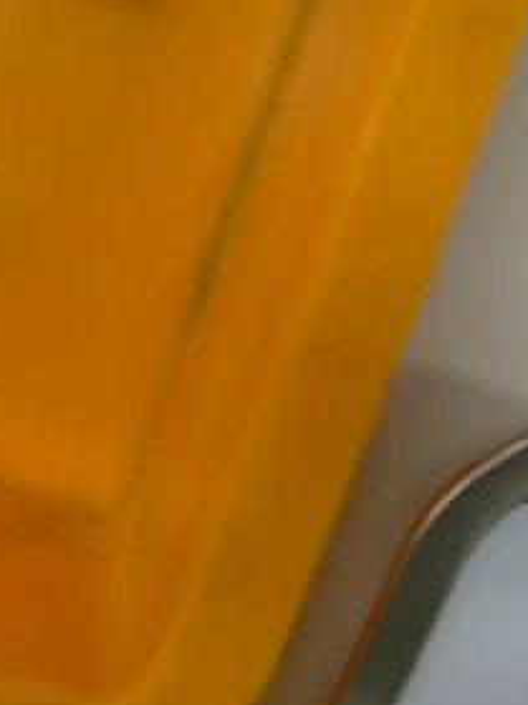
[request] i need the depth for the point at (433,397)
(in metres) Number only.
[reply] 0.211
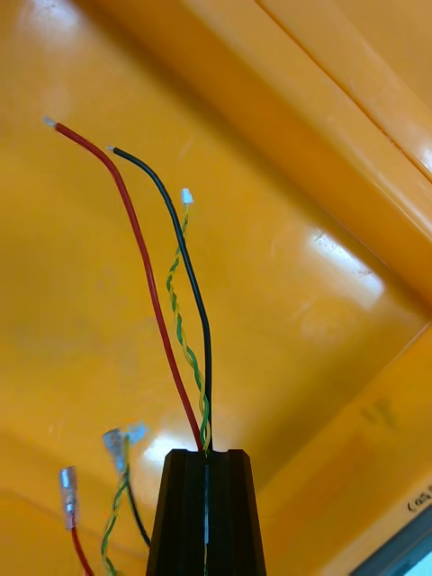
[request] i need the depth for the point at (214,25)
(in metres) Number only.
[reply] 0.110
